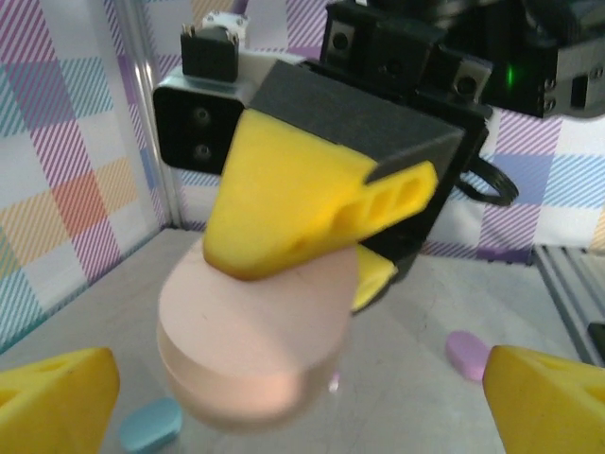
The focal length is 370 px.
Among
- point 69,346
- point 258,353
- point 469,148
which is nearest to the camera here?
point 258,353

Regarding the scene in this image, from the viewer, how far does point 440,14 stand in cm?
16.5

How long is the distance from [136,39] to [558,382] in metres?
0.80

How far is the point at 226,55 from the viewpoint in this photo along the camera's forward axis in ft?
0.49

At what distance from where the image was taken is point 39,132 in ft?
1.79

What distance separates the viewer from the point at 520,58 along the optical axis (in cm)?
18.5

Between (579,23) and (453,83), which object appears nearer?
(453,83)

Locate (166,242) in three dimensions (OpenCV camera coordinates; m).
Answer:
(-0.263, 0.029, 0.748)

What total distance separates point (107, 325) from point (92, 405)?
1.666 ft

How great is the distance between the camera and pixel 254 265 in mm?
76

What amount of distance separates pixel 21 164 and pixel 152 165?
0.28 meters

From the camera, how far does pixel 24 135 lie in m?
0.52

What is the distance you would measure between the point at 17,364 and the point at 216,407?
0.55m

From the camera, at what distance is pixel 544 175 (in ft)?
2.00

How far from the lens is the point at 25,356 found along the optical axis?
0.48 meters

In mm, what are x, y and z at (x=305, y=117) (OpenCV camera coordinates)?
(2, -25, 86)

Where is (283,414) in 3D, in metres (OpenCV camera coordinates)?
(-0.003, 0.036, 0.072)

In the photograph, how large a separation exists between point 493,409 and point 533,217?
0.67 m

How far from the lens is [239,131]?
0.08 m

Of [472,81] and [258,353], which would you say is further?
[472,81]

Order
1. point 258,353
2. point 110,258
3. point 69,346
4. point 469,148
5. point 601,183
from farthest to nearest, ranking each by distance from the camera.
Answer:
point 110,258
point 601,183
point 69,346
point 469,148
point 258,353

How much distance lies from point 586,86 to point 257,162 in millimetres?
181

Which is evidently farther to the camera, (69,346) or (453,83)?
(69,346)
